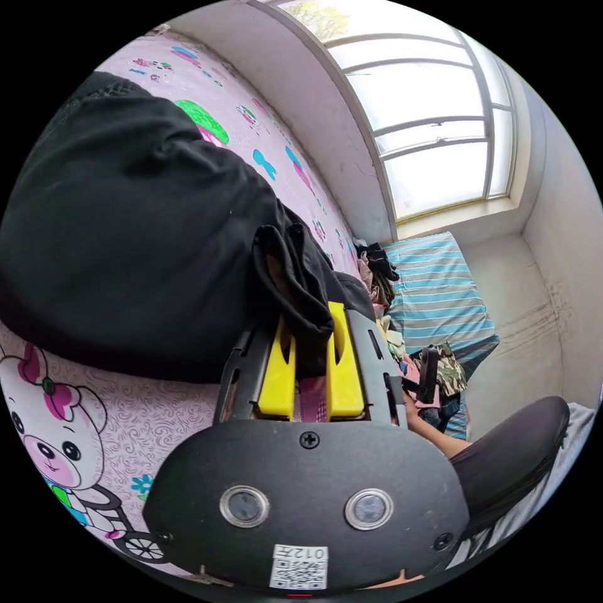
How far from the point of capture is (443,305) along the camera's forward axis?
4.786 feet

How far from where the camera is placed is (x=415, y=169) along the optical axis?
55.98 inches

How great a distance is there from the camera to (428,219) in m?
1.818

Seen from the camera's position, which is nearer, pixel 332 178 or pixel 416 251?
pixel 332 178

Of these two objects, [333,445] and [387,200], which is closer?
[333,445]

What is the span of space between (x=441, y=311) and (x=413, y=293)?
1.183 feet

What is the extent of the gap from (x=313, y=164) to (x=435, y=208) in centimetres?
166.3

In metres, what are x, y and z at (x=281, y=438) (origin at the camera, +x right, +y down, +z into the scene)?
(-0.007, 0.042, 0.047)

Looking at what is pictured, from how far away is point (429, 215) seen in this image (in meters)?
1.806

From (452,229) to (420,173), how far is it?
789 millimetres

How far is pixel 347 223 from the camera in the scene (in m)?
1.853

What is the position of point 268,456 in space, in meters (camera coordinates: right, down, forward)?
(-0.011, 0.045, 0.041)

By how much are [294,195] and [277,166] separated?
125mm

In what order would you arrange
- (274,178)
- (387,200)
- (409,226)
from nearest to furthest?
(274,178), (387,200), (409,226)

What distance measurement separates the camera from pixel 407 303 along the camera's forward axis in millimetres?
1647

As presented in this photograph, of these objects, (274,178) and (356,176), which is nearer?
(274,178)

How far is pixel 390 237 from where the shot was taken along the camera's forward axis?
2.058 metres

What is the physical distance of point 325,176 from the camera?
1356 millimetres

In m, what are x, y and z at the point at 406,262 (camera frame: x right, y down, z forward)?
(1.173, -0.512, 1.816)

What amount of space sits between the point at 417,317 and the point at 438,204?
1601 mm

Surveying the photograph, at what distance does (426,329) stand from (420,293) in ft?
1.283

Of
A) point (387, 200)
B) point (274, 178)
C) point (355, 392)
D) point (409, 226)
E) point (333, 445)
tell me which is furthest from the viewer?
point (409, 226)

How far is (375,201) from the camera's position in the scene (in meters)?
1.582
